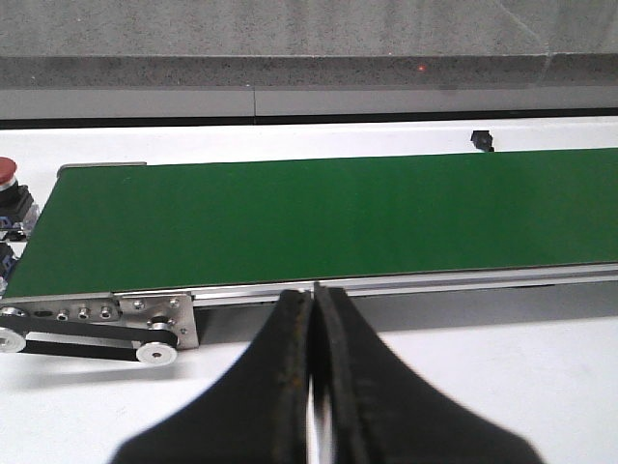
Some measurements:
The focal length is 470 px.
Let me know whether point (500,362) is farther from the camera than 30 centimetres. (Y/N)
Y.

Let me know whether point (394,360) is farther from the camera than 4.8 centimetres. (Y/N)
Y.

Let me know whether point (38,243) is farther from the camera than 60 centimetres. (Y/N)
N.

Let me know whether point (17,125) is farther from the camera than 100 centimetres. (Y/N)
N.

